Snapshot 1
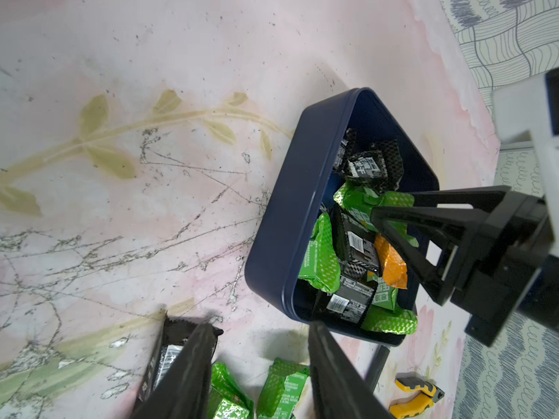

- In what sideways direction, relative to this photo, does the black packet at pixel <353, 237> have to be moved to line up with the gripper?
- Left
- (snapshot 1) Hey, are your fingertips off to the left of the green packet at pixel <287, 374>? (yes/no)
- Yes
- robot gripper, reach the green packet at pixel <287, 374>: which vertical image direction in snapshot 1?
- Down
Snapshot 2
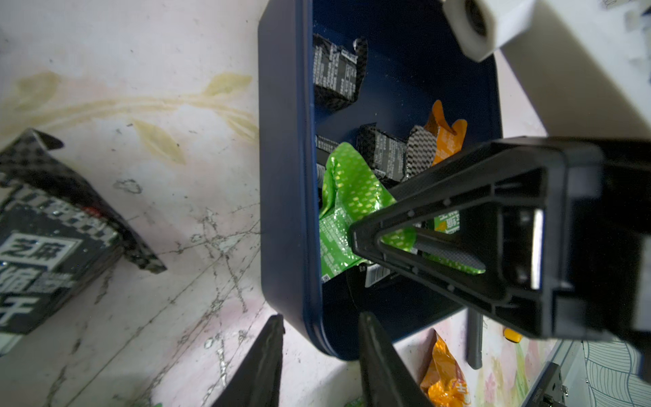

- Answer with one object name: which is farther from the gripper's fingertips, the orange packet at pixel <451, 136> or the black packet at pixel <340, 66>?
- The orange packet
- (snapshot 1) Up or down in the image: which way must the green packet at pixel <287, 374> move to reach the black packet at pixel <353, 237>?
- Up
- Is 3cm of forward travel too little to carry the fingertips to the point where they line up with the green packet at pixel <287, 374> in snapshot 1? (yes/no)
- Yes
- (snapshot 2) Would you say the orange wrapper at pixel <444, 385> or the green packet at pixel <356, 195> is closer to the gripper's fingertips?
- The green packet
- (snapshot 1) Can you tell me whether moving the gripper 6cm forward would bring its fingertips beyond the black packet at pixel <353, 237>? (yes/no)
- No
